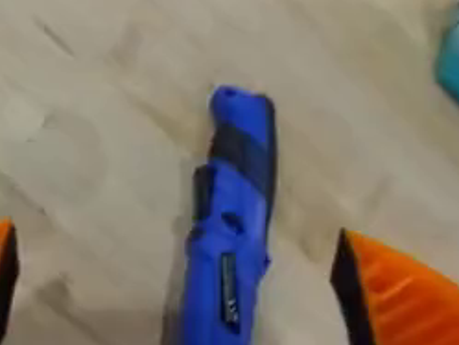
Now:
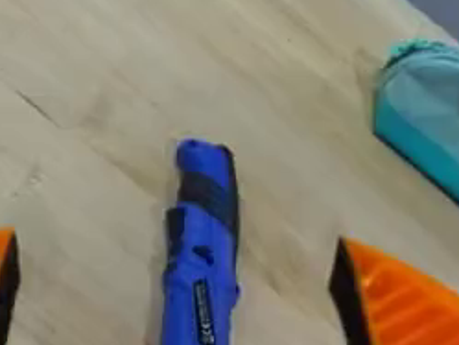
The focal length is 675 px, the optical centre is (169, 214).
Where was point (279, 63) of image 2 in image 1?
out of view
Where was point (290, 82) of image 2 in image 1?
[346, 16]
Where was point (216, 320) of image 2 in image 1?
[241, 295]
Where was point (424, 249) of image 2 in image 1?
out of view
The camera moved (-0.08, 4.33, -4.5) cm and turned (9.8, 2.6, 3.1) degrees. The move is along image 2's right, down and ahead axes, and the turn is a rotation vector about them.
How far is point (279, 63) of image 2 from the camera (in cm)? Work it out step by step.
Match in image 1: out of view, so can't triangulate
Depth: about 53.2 cm
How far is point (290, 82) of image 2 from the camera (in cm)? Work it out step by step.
Match in image 1: (346, 16)
Lens distortion: small
With the camera's turn undone = (346, 16) rotated by (-9.8, -2.6, -3.1) degrees = (301, 130)
Shift in y = 130 - 82 = 48 px
Pixels from centre = 130 - 214 = -84 px
Depth = (focal length * move down - pixels from centre * move ahead) / shift = (675 * 4.33 - (-84) * (-4.5)) / 48 = (2922.75 - 378) / 48 = 2544.75 / 48 = 53.0 cm
